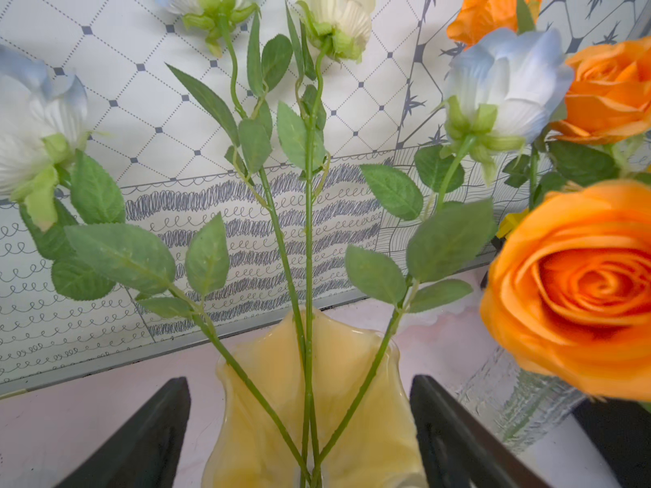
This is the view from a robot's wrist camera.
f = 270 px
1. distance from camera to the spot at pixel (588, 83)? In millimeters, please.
194 millimeters
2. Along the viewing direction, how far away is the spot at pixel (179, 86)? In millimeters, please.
266 millimeters
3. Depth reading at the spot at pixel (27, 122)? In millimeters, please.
119 millimeters
